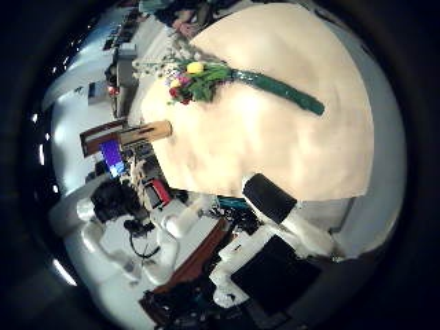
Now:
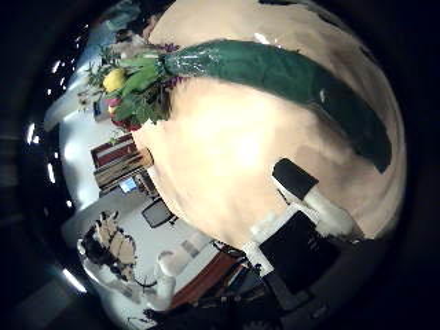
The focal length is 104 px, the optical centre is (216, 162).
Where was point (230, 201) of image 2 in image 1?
[244, 148]
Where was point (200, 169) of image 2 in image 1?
[227, 130]
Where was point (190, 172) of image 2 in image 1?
[218, 134]
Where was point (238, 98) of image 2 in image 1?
[257, 97]
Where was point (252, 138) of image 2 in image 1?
[261, 113]
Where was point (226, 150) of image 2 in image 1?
[248, 118]
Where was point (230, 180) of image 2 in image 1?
[247, 134]
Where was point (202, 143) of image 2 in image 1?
[234, 115]
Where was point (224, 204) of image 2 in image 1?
[239, 152]
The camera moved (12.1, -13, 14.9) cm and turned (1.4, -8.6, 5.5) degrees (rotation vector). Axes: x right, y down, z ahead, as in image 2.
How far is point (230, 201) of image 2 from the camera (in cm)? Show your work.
In image 1: (244, 148)
Lens distortion: small
With the camera's turn undone = (244, 148) rotated by (-1.4, 8.6, -5.5) degrees = (260, 146)
Parallax in y = 146 - 201 = -55 px
Pixels from centre = 146 - 162 = -16 px
Depth = (focal length · move down - pixels from centre · move ahead) / parallax = (104 · (-13) - (-16) · 14.9) / (-55) = (-1352 - (-238.4)) / (-55) = -1113.6 / (-55) = 20.2 cm
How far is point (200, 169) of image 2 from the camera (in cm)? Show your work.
In image 1: (227, 130)
Lens distortion: small
With the camera's turn undone = (227, 130) rotated by (-1.4, 8.6, -5.5) degrees = (240, 130)
Parallax in x = 240 - 200 = 40 px
Pixels from centre = 240 - 216 = 24 px
Depth = (focal length · move right - pixels from centre · move ahead) / parallax = (104 · 12.1 - 24 · 14.9) / 40 = (1258.4 - 357.6) / 40 = 900.8 / 40 = 22.5 cm
